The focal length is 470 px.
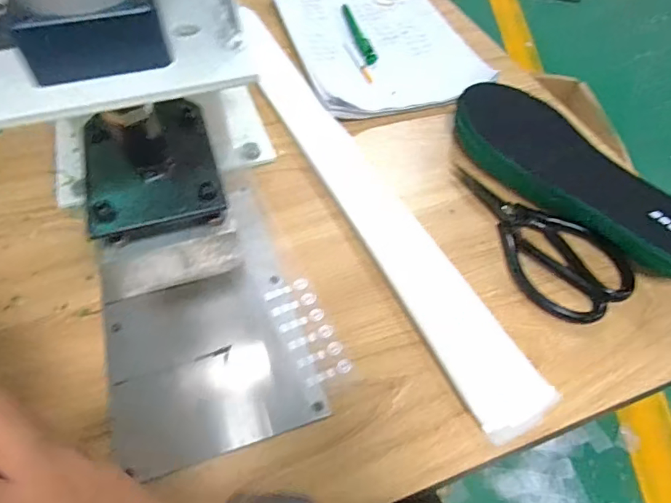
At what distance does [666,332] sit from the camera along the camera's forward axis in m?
0.370

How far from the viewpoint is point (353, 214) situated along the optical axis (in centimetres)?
42.9

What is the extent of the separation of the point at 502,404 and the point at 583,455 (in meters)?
0.915

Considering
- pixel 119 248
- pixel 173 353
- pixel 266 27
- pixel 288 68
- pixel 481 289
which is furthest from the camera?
pixel 266 27

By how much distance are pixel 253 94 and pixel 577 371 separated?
1.387 ft

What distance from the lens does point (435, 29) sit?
637 mm

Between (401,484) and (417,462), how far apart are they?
0.71 inches

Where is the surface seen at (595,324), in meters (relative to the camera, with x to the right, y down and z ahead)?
(0.206, 0.058, 0.371)

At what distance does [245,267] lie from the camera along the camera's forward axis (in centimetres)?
39.7

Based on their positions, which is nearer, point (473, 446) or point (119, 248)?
point (119, 248)

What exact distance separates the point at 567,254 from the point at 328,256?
0.689 ft

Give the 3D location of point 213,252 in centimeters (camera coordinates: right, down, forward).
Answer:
(-7.8, 0.1, 30.1)

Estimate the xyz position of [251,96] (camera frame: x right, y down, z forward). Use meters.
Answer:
(-0.094, -0.174, 0.532)

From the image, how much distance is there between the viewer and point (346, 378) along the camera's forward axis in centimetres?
34.4

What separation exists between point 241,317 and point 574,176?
12.60 inches

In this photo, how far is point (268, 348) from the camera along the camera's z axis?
1.170 ft

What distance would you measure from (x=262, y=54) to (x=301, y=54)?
0.049 m

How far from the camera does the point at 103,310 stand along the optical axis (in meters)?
0.375

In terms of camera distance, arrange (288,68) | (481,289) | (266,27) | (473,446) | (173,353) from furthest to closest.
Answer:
1. (266,27)
2. (288,68)
3. (481,289)
4. (173,353)
5. (473,446)

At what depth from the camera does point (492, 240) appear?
0.424 m

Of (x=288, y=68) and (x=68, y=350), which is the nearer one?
(x=68, y=350)

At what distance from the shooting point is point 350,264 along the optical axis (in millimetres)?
404

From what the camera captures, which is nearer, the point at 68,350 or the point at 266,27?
the point at 68,350
